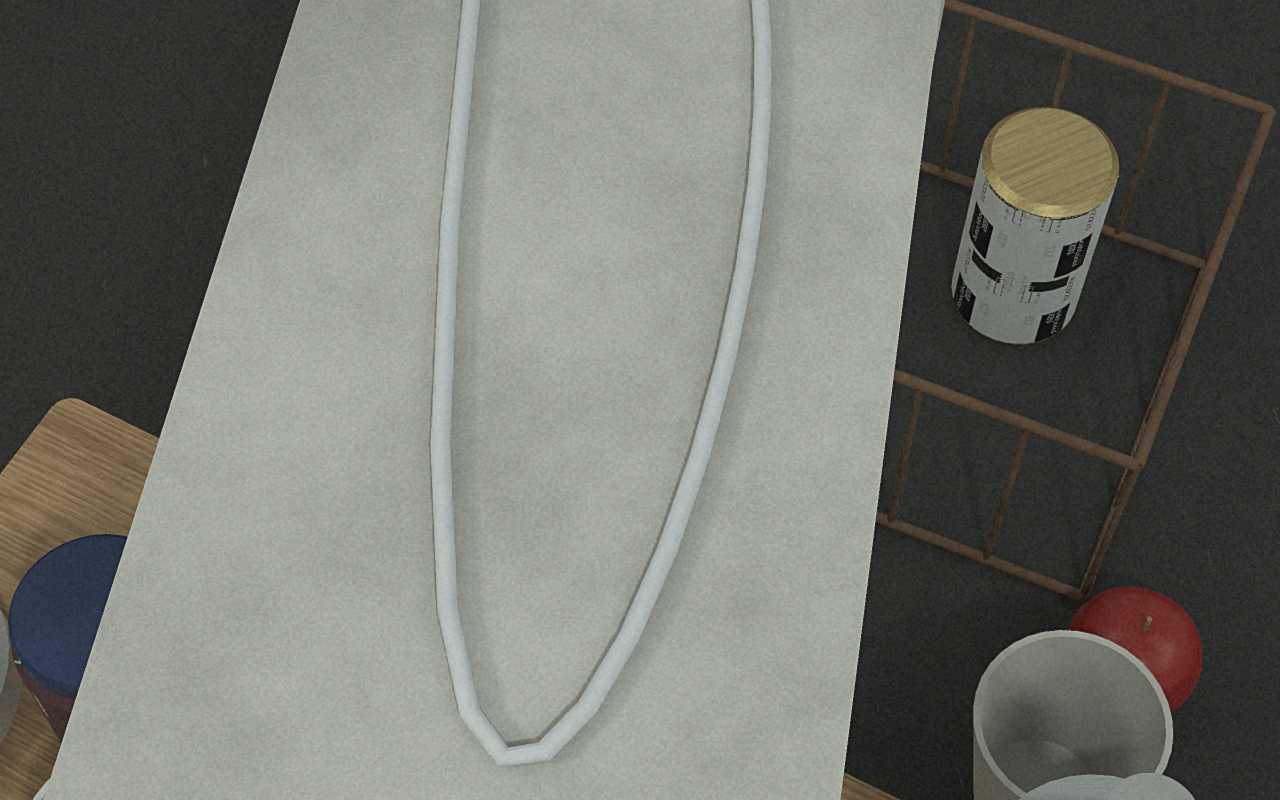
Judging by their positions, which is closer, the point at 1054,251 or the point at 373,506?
the point at 373,506

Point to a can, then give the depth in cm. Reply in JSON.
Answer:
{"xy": [1033, 224], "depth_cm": 103.5}

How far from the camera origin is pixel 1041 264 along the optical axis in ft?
3.48

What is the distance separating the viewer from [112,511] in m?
1.08

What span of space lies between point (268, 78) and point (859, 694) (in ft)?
1.59

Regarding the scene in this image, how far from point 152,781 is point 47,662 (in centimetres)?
51.3

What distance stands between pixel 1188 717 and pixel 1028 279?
0.741 feet

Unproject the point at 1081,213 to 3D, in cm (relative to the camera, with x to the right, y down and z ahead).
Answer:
(21.0, -8.9, 102.9)

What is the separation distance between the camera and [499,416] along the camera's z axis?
46.9 centimetres

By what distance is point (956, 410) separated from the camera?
43.71 inches

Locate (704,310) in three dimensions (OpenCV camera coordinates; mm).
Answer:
(14, -20, 483)

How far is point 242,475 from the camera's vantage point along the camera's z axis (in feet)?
1.51

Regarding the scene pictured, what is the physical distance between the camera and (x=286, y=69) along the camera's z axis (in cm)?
51.8

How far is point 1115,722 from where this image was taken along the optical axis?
0.97 m

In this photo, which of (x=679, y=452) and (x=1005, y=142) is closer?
(x=679, y=452)

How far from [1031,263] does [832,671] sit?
2.140 feet

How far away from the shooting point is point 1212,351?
112.9 centimetres

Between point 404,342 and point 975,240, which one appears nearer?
point 404,342
